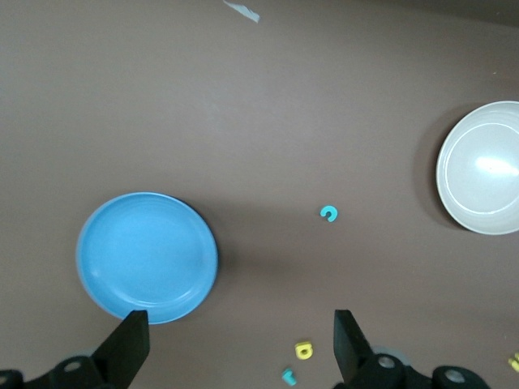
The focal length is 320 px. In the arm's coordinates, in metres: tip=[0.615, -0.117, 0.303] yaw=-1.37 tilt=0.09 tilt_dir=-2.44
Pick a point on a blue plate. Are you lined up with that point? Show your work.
Blue plate: pixel (147, 254)
Where the gripper would land: (246, 205)
Gap right in the image ~ -0.150 m
Gap up in the image ~ -0.070 m
Image right, in the arm's axes = (cos(yaw), sin(yaw)) = (cos(-1.37), sin(-1.37)) = (0.199, -0.980)
Image up, in the arm's axes = (-sin(yaw), cos(yaw)) = (0.980, 0.199)
Move = gap right * image right + gap up * image up = -0.150 * (0.199, -0.980) + (-0.070) * (0.980, 0.199) = (-0.098, 0.133) m
New position = tip + move = (0.615, -0.117) + (-0.098, 0.133) = (0.517, 0.016) m
Distance to move = sqrt((-0.098)**2 + 0.133**2) = 0.165 m
Lined up (within 0.02 m)? 0.165 >= 0.02, so no
